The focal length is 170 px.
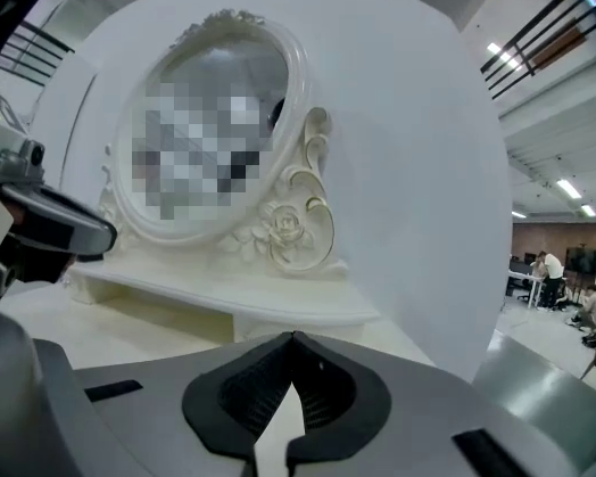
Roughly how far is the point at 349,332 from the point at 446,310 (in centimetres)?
32.1

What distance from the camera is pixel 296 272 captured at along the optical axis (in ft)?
0.978

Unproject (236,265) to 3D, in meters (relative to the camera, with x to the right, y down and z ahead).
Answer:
(-0.117, 0.051, 0.310)

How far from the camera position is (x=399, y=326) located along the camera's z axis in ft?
1.028

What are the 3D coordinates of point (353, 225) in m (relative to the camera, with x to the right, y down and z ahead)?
(0.100, -0.023, 0.305)

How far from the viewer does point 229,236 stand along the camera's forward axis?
0.307 m

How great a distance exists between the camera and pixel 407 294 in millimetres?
311

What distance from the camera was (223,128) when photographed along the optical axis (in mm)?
338

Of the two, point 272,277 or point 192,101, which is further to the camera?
point 192,101

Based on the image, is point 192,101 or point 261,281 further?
point 192,101

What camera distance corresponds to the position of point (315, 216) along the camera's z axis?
0.294m

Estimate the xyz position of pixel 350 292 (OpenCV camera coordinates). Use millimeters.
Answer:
(83, 83, 256)

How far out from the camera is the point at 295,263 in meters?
0.300

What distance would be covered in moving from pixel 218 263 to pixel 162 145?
348 millimetres

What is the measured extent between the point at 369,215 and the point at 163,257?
42.9cm

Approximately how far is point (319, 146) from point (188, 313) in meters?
0.392

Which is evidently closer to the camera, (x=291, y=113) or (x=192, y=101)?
(x=291, y=113)

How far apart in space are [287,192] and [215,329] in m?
0.264

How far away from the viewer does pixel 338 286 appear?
0.931 ft

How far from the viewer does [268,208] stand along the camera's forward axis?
298mm

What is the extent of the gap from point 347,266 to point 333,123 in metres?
0.270
